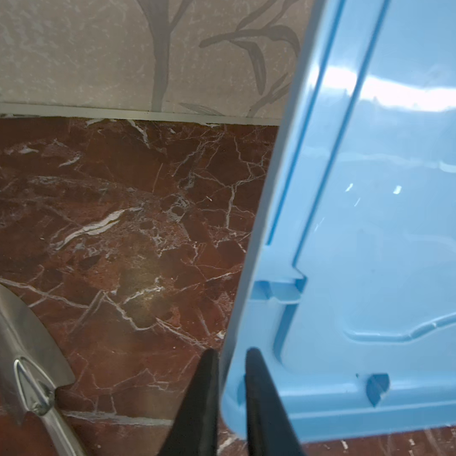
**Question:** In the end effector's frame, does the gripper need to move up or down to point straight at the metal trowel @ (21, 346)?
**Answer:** down

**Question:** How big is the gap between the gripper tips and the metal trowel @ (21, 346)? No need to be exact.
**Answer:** 332 mm

